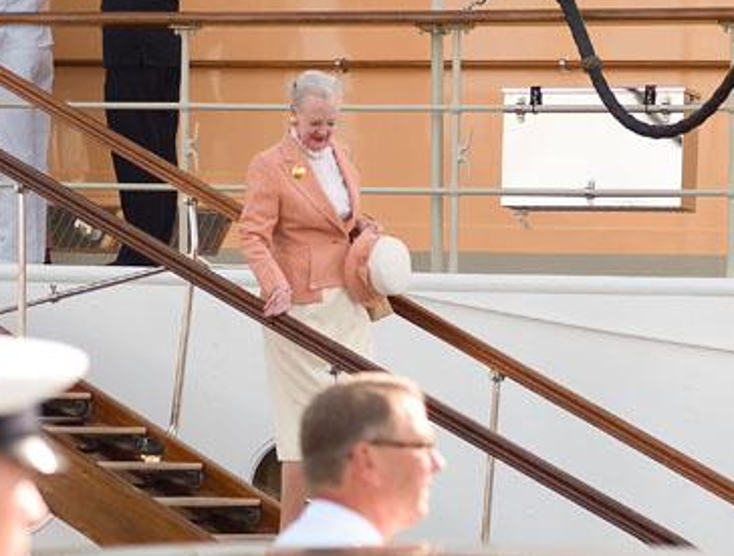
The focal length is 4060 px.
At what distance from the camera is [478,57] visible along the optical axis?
19.4m

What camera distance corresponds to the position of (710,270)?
720 inches

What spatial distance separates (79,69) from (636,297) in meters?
5.47

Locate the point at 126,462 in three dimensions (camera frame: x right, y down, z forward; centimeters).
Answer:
(-85, 65, 1432)

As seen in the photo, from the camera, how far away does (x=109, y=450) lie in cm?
1461

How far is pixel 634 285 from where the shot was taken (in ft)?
49.9

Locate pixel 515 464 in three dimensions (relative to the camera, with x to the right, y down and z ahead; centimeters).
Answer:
(42, 53, 1156)

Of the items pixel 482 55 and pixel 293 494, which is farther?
pixel 482 55

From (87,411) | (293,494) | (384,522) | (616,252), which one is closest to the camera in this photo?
(384,522)

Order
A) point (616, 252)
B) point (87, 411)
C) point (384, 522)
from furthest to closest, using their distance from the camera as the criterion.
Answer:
point (616, 252), point (87, 411), point (384, 522)

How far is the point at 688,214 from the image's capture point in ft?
62.8

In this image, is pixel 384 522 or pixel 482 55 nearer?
pixel 384 522

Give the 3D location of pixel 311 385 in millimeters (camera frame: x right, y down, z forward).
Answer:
(-175, 341, 12847)

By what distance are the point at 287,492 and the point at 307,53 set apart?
7.27 metres

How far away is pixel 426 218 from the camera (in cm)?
1971

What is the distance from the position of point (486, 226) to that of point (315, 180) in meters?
6.72

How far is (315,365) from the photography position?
12.8 meters

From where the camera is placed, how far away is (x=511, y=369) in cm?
1281

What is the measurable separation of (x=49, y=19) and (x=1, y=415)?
12382 mm

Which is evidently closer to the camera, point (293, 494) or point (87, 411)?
point (293, 494)

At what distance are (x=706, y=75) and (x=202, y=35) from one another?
8.31ft

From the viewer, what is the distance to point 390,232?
19785 millimetres

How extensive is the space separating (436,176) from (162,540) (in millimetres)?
3103
